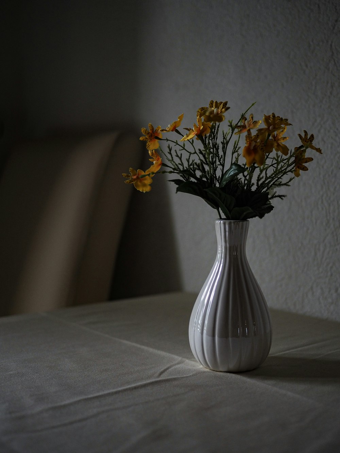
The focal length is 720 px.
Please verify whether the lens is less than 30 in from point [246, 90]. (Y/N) N.
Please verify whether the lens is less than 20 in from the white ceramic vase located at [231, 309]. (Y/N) N.
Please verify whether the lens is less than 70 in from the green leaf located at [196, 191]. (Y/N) Y.
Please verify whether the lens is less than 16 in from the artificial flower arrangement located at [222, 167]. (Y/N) N.
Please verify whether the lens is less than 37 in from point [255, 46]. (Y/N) N.
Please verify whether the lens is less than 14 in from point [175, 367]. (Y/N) N.
